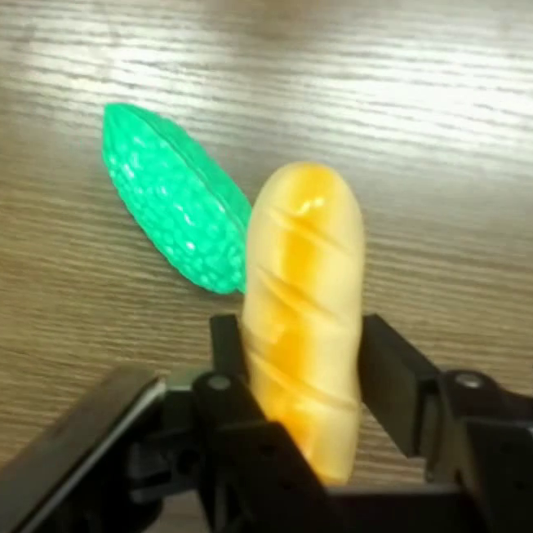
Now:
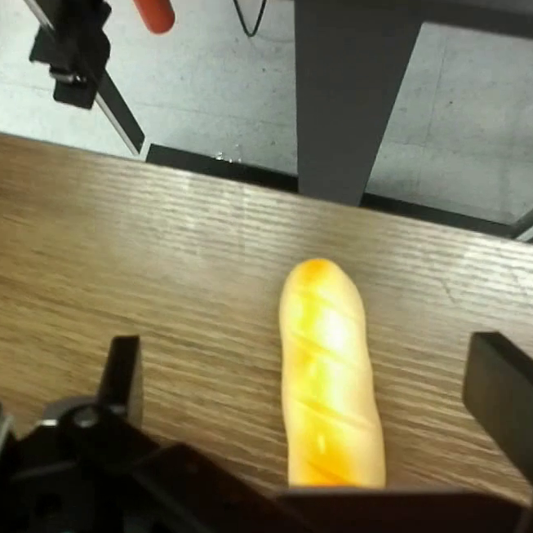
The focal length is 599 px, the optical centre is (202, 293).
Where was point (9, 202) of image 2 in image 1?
out of view
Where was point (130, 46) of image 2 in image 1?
out of view
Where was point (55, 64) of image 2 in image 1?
out of view
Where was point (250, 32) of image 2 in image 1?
out of view
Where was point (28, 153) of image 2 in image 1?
out of view
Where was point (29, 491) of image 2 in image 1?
on the gripper
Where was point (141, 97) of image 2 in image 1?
out of view
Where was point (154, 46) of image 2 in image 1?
out of view
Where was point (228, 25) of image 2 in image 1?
out of view
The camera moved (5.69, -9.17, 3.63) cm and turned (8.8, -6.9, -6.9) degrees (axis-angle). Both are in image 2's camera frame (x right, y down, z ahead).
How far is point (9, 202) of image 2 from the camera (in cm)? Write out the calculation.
Same point in image 1: out of view, so can't triangulate
Estimated depth: about 27.2 cm
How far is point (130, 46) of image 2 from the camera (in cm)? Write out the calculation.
Same point in image 1: out of view, so can't triangulate
Estimated depth: about 105.7 cm
